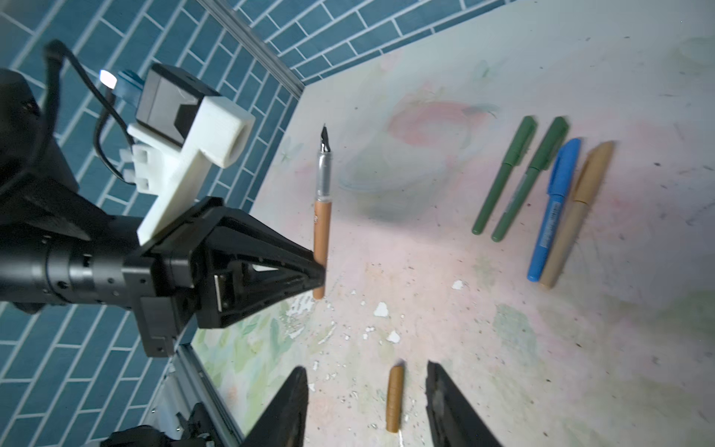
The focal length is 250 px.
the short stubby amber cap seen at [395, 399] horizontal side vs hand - Right
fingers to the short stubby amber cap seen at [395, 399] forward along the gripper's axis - 10.1 cm
